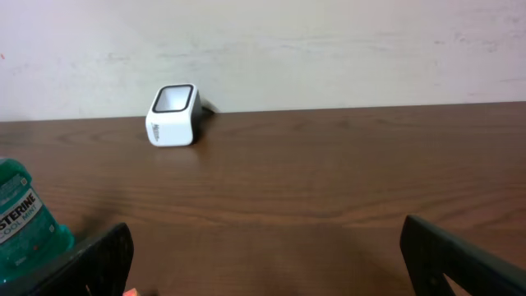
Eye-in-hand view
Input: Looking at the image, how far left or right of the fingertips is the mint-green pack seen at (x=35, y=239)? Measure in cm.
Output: 22 to the left
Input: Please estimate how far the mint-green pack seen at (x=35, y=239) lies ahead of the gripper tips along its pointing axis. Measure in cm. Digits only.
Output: 13
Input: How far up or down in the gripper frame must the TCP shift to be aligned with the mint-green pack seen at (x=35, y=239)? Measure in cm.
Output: 12 down
